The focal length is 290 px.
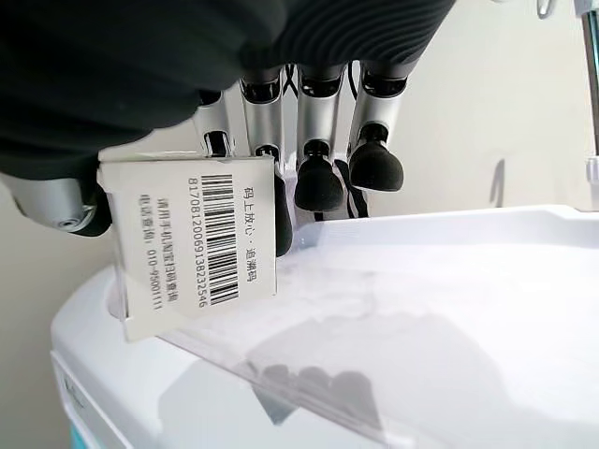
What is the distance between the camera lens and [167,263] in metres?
0.078

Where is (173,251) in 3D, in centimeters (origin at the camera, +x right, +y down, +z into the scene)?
(-3.3, 0.6, 7.8)

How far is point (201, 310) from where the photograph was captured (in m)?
0.085

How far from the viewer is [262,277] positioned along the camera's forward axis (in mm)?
95

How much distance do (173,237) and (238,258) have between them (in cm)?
2.0

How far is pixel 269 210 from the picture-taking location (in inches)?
3.68

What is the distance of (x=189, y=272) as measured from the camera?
0.082m

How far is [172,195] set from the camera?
2.97 inches

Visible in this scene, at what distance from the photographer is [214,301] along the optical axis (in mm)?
87

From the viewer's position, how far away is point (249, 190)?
8.9 centimetres

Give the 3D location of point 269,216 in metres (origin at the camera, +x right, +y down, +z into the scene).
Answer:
(-0.008, -0.004, 0.094)

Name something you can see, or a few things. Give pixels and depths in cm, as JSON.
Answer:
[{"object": "small white medicine box", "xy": [192, 238], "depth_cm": 8.1}]

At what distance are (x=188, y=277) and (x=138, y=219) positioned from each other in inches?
0.83

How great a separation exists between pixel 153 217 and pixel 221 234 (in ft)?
0.062
